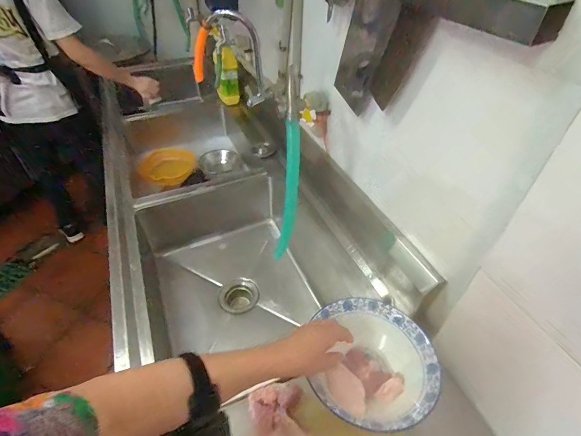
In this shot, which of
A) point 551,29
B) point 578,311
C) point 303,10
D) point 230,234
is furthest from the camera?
point 230,234

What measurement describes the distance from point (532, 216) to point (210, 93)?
5.252 ft

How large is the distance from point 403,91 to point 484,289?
34.7 cm

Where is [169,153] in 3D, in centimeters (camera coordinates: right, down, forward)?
(-46.7, -24.9, 126.0)

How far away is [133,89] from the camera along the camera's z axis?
1.32 meters

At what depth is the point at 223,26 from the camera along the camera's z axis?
1099 millimetres

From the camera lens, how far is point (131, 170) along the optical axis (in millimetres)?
1151

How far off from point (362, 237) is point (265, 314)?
1.157ft

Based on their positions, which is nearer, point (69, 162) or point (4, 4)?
point (4, 4)

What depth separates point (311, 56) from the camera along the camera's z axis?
2.735ft

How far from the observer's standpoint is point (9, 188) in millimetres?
1061

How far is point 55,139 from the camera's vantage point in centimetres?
131.7

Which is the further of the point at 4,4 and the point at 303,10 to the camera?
the point at 4,4

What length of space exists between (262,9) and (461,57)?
3.020 ft

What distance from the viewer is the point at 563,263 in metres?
0.44

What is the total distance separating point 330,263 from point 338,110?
1.484ft

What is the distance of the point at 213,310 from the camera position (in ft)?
2.92

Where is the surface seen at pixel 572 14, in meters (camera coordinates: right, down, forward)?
(0.282, -0.203, 0.327)

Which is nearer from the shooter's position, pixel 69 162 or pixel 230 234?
pixel 230 234

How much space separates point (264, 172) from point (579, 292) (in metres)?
0.78

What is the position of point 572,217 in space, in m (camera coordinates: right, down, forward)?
(0.368, 0.000, 0.427)

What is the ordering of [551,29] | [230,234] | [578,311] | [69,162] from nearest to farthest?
[551,29] < [578,311] < [230,234] < [69,162]

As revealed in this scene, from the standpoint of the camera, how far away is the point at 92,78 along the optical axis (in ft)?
4.05
